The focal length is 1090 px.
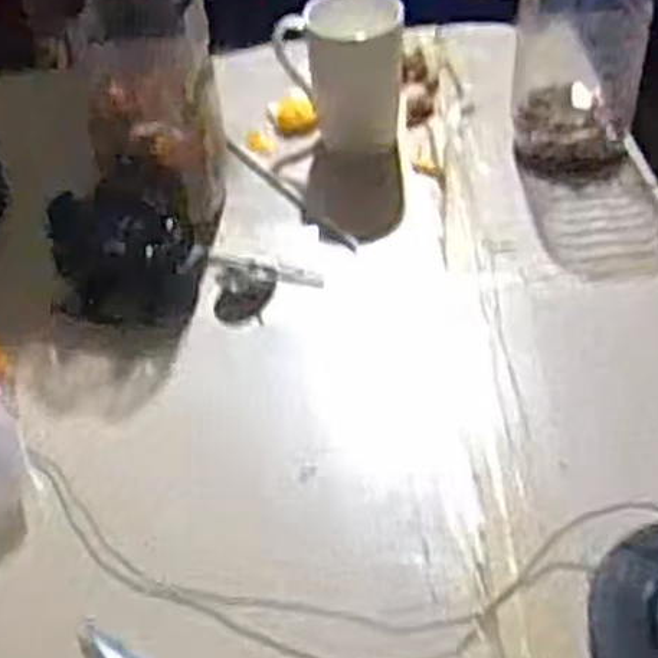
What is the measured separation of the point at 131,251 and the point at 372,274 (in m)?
0.182

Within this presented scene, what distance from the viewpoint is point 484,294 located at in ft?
2.628

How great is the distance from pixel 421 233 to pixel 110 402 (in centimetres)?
27.4

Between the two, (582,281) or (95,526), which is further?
(582,281)

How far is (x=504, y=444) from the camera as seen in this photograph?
71.0cm

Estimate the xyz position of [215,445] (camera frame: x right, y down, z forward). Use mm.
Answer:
(-76, 77, 729)

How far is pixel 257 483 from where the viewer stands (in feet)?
2.320

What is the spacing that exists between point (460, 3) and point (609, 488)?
1.870ft

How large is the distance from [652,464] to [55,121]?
531mm

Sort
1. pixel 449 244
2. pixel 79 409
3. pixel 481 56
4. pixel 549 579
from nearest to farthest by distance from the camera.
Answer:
pixel 549 579 < pixel 79 409 < pixel 449 244 < pixel 481 56

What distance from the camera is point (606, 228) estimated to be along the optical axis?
0.840 metres

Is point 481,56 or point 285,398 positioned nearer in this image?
point 285,398

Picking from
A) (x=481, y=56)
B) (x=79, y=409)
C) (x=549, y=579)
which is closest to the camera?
(x=549, y=579)

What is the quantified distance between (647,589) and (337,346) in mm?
269

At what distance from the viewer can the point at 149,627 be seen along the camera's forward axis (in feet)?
2.088

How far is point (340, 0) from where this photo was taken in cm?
85.5

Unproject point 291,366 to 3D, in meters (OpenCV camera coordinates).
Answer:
(-0.027, 0.026, 0.775)

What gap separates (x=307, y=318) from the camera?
31.79 inches

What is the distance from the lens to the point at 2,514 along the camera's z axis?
672 mm

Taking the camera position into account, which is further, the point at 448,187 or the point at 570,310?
the point at 448,187

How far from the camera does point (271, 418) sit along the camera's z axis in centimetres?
74.3

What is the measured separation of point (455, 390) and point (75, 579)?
0.274 metres

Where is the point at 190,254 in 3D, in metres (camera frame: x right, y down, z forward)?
(-0.103, -0.056, 0.811)
